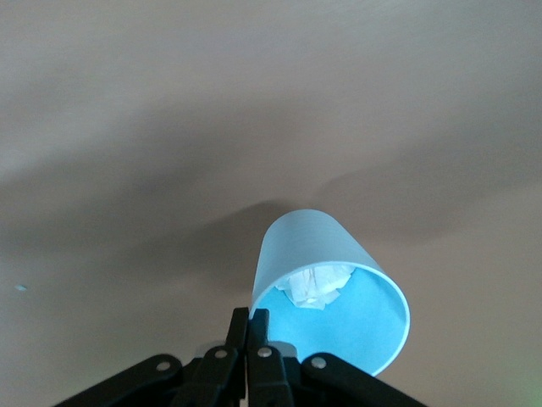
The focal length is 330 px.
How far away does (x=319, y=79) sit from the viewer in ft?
0.752

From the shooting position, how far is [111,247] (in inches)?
11.58

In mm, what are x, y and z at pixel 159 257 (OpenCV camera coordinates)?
(-103, 48, 296)

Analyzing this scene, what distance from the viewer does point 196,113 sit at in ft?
0.795

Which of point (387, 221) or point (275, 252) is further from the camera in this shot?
point (387, 221)

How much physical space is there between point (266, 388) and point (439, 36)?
233 mm

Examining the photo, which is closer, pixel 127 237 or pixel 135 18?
pixel 135 18

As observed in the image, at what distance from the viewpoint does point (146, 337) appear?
1.112 feet

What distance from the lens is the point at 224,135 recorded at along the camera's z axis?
0.815 ft

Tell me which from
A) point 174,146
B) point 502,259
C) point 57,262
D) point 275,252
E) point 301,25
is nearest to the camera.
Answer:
point 275,252

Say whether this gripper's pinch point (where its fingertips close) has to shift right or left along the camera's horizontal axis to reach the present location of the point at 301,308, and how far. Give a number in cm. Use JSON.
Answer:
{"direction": "right", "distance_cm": 3.0}

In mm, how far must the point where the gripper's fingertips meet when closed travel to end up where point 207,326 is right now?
184

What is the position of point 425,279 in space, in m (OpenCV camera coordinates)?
(0.138, 0.067, 0.295)

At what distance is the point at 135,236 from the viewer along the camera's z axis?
0.288 meters

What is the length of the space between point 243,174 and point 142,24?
0.407ft

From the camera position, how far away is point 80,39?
0.737 ft

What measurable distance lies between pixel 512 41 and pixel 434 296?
0.695 feet

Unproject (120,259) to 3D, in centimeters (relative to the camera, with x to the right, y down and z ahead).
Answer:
(-14.0, 5.0, 29.9)

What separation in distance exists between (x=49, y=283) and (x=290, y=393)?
317 mm

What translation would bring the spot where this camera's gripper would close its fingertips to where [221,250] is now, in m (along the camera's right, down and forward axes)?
(-0.035, -0.019, 0.126)

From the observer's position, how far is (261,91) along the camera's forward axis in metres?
0.234

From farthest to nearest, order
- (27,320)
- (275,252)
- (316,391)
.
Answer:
(27,320), (275,252), (316,391)

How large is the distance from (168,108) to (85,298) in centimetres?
21.0

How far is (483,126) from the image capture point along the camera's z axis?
237 millimetres

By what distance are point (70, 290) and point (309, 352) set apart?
253mm

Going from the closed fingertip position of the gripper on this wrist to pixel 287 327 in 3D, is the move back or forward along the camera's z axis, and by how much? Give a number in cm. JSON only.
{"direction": "forward", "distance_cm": 3.8}
